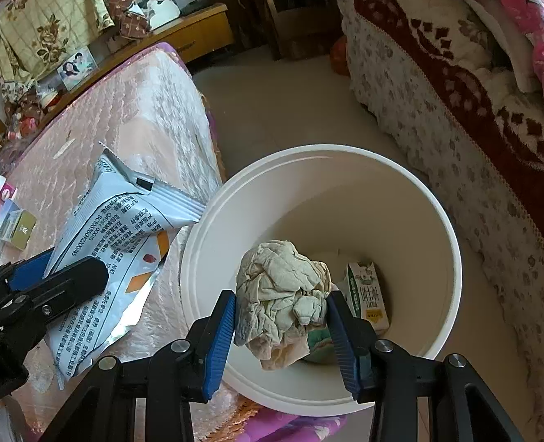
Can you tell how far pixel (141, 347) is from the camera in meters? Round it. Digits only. 0.12
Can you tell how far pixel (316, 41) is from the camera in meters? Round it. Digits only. 1.06
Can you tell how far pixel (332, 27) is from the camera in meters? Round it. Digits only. 1.00
